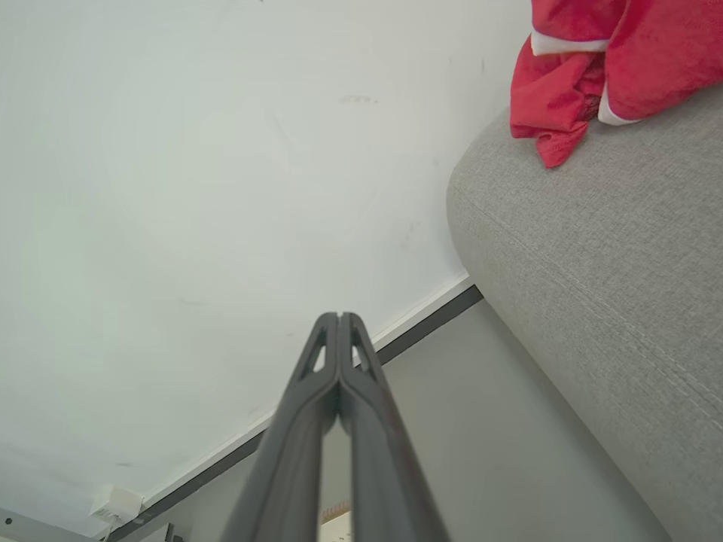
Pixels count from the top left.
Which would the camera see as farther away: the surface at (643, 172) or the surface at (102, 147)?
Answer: surface at (102, 147)
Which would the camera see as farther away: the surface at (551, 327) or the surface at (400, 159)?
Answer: surface at (400, 159)
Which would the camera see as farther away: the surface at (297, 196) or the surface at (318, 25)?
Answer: surface at (297, 196)
